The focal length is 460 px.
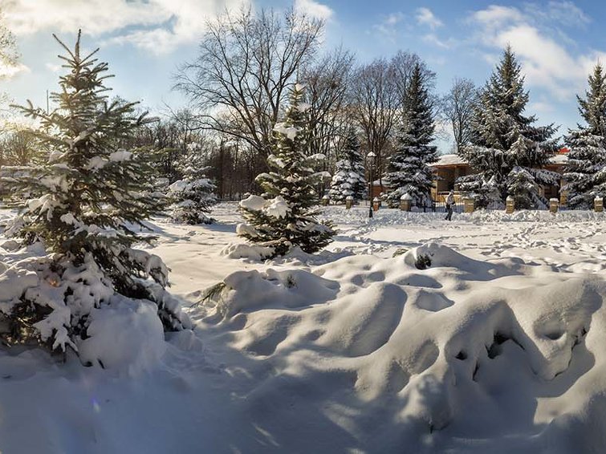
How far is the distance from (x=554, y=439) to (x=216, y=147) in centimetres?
6167

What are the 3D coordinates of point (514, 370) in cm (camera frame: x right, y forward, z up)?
(164, 343, -111)

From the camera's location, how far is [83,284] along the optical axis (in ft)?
13.9

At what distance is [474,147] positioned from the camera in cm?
2726

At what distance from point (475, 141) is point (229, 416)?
29.7 metres

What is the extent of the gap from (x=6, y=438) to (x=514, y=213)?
24123 mm

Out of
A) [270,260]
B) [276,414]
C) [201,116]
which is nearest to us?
[276,414]

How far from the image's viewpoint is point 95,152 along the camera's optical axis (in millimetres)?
4716

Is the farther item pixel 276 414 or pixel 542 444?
pixel 276 414

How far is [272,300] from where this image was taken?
524 centimetres

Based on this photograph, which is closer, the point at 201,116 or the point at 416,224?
the point at 416,224

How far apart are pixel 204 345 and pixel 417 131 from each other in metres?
29.1

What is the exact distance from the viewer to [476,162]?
1096 inches

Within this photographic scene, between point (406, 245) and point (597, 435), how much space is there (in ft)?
37.1

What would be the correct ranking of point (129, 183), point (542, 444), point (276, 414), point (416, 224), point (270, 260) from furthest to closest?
point (416, 224) > point (270, 260) > point (129, 183) > point (276, 414) > point (542, 444)

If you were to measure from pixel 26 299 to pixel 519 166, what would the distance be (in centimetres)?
2736

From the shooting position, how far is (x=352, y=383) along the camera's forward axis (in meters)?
3.69

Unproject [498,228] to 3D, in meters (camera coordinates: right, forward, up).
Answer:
(8.22, 18.65, -0.04)

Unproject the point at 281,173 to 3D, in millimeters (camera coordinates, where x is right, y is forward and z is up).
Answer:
(-480, 11123, 1274)

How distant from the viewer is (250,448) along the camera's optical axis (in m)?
3.19

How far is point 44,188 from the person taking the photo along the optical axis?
4.47m

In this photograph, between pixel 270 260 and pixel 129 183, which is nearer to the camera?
pixel 129 183

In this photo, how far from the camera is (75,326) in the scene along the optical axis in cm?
405
